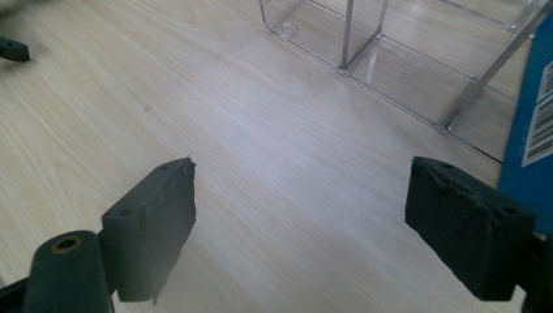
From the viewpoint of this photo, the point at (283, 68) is 223 mm away.
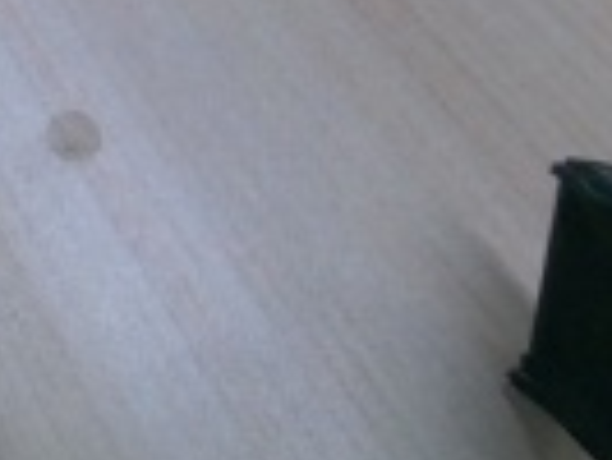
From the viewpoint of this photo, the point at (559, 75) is 129 mm away.
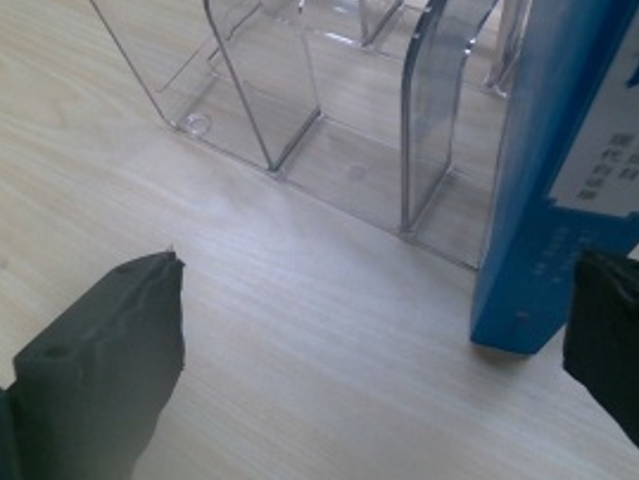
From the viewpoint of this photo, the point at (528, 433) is 205 mm away.
